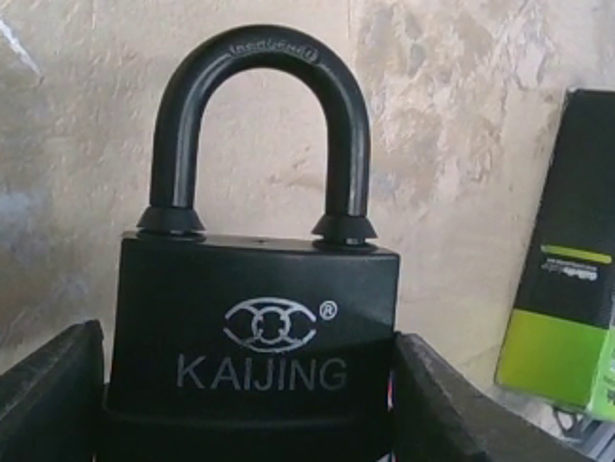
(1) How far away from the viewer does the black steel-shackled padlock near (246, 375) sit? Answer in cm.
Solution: Approximately 13.0 centimeters.
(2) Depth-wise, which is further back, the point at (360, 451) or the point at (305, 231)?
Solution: The point at (305, 231).
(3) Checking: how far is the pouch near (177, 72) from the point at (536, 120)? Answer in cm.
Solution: Not in the image.
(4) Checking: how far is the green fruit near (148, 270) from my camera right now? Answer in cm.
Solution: Not in the image.
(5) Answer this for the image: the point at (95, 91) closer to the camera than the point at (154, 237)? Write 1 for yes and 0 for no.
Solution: 0
